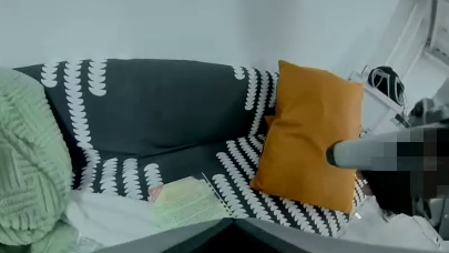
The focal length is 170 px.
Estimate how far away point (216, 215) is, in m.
0.413
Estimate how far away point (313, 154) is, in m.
0.516
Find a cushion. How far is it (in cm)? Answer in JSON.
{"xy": [305, 141], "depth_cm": 52.8}
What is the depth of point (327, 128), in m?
0.515
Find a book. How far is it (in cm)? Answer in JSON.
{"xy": [183, 201], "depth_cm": 40.3}
